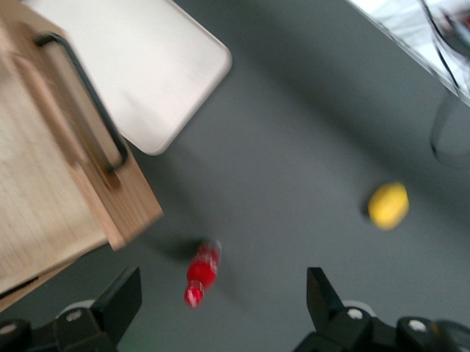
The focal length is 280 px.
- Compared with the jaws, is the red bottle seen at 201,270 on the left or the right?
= left
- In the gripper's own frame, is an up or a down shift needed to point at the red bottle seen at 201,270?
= down
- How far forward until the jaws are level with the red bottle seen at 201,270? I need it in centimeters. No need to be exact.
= 32
